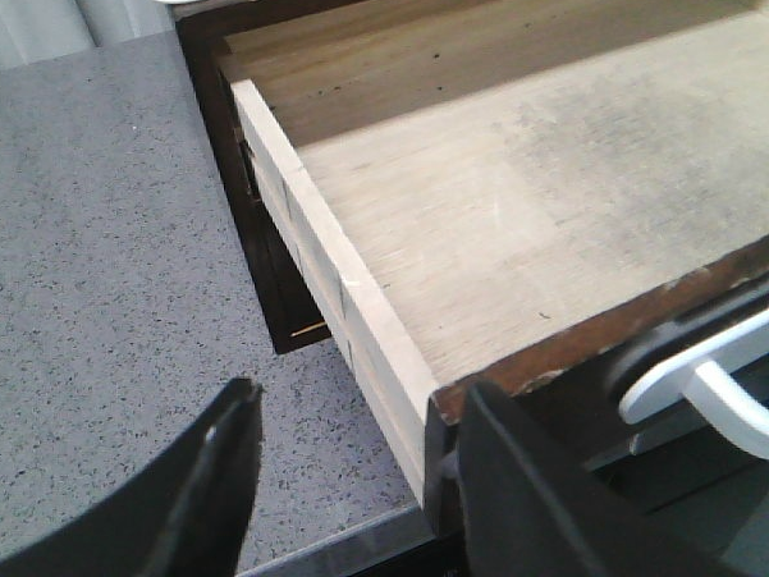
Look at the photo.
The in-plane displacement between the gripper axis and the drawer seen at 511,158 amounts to 7.5 cm to the right and 0.5 cm up.
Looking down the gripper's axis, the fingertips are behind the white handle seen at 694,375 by 4.9 cm.
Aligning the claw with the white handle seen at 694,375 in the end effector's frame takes 9.1 cm to the right and 2.1 cm down.
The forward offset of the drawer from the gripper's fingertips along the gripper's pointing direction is 19.9 cm.
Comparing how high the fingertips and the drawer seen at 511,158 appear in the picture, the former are lower.
